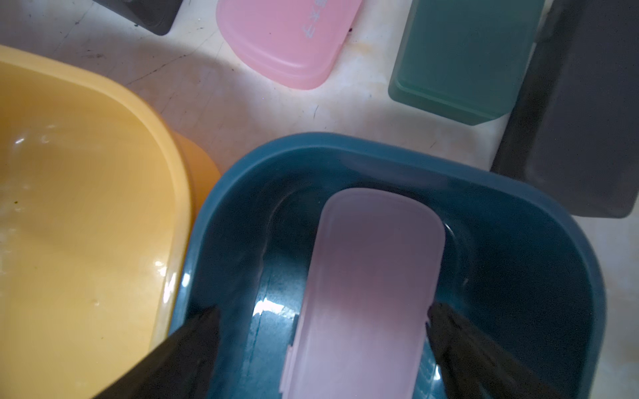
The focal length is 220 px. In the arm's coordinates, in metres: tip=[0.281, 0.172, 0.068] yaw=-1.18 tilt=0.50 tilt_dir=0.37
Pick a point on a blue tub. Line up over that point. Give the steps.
Blue tub: pixel (513, 230)
Where the gripper would land: (328, 289)
Gap right in the picture ≈ 0.093 m
Gap up in the picture ≈ 0.036 m
Picture right, in the arm's axes = (cos(yaw), sin(yaw)) = (cos(-1.18), sin(-1.18)) = (0.381, -0.925)
Picture up, in the arm's axes = (-sin(yaw), cos(yaw)) = (0.925, 0.381)
Move = gap right · picture right + gap up · picture up = 0.093 · (0.381, -0.925) + 0.036 · (0.925, 0.381) = (0.069, -0.072) m
Goal = tip + move = (0.281, 0.172) + (0.069, -0.072) = (0.350, 0.100) m
Distance to move = √(0.069² + (-0.072)²) = 0.100 m
Lined up before the move (within 0.02 m)? 0.100 ≥ 0.02, so no
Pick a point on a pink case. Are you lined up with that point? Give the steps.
Pink case: pixel (287, 36)
Where the gripper would land: (328, 289)
Gap right in the picture ≈ -0.027 m
Gap up in the picture ≈ 0.144 m
Picture right, in the arm's axes = (cos(yaw), sin(yaw)) = (cos(-1.18), sin(-1.18)) = (0.381, -0.925)
Picture up, in the arm's axes = (-sin(yaw), cos(yaw)) = (0.925, 0.381)
Move = gap right · picture right + gap up · picture up = -0.027 · (0.381, -0.925) + 0.144 · (0.925, 0.381) = (0.123, 0.080) m
Goal = tip + move = (0.281, 0.172) + (0.123, 0.080) = (0.404, 0.252) m
Distance to move = √(0.123² + 0.080²) = 0.147 m
Lined up (within 0.02 m)? 0.147 ≥ 0.02, so no
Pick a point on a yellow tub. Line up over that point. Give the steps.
Yellow tub: pixel (107, 183)
Where the gripper would land: (328, 289)
Gap right in the picture ≈ -0.147 m
Gap up in the picture ≈ 0.060 m
Picture right, in the arm's axes = (cos(yaw), sin(yaw)) = (cos(-1.18), sin(-1.18)) = (0.381, -0.925)
Picture up, in the arm's axes = (-sin(yaw), cos(yaw)) = (0.925, 0.381)
Move = gap right · picture right + gap up · picture up = -0.147 · (0.381, -0.925) + 0.060 · (0.925, 0.381) = (-0.001, 0.159) m
Goal = tip + move = (0.281, 0.172) + (-0.001, 0.159) = (0.280, 0.331) m
Distance to move = √((-0.001)² + 0.159²) = 0.159 m
Lined up before the move (within 0.02 m)? 0.159 ≥ 0.02, so no
